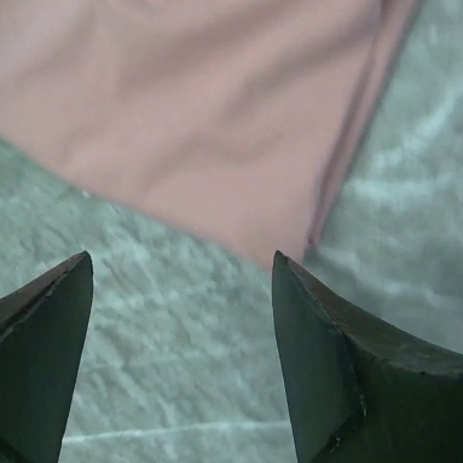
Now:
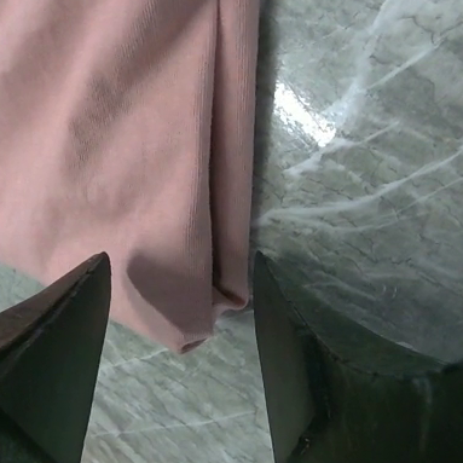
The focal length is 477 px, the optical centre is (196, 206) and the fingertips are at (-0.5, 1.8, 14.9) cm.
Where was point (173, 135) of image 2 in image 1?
[321, 113]
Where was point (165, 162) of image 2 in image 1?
[307, 129]
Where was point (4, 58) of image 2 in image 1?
[196, 21]
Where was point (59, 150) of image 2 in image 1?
[223, 99]
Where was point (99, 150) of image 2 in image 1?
[256, 109]
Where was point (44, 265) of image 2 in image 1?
[145, 191]
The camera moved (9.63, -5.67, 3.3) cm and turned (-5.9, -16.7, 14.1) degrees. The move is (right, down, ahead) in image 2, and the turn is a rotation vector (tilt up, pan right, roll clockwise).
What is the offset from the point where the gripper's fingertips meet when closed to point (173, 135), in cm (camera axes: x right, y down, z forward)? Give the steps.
In image 1: (321, 113)
Lens distortion: small
Without the rotation = (321, 113) rotated by (5.9, 16.7, -14.1) degrees = (453, -6)
Disparity in x = 453 - 173 = 280 px
Pixels from centre = 453 - 196 = 257 px
Depth = (focal length * move right - pixels from centre * move ahead) / disparity = (477 * 9.63 - 257 * 3.3) / 280 = (4593.51 - 848.1) / 280 = 3745.41 / 280 = 13.4 cm
Right of the camera = (x - centre x) * depth / focal length = (173 - 196) * 13.4 / 477 = -0.6 cm
Down from the camera = (y - centre y) * depth / focal length = (135 - 206) * 13.4 / 477 = -2.0 cm
Offset = (right, down, depth) - fingertips = (-0.6, -2.0, 13.4) - (-0.5, 1.8, 14.9) = (-0.1, -3.8, -1.5) cm
Would closing now pinch that exact spot? no
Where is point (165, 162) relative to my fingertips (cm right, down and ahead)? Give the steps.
In image 1: (307, 129)
Lens distortion: small
Without the rotation = (307, 129) rotated by (5.9, 16.7, -14.1) degrees = (440, 18)
Disparity in x = 440 - 165 = 275 px
Pixels from centre = 440 - 196 = 244 px
Depth = (focal length * move right - pixels from centre * move ahead) / disparity = (477 * 9.63 - 244 * 3.3) / 275 = (4593.51 - 805.2) / 275 = 3788.31 / 275 = 13.8 cm
Right of the camera = (x - centre x) * depth / focal length = (165 - 196) * 13.8 / 477 = -0.9 cm
Down from the camera = (y - centre y) * depth / focal length = (162 - 206) * 13.8 / 477 = -1.3 cm
Offset = (right, down, depth) - fingertips = (-0.9, -1.3, 13.8) - (-0.5, 1.8, 14.9) = (-0.4, -3.1, -1.1) cm
Would closing now pinch that exact spot? no
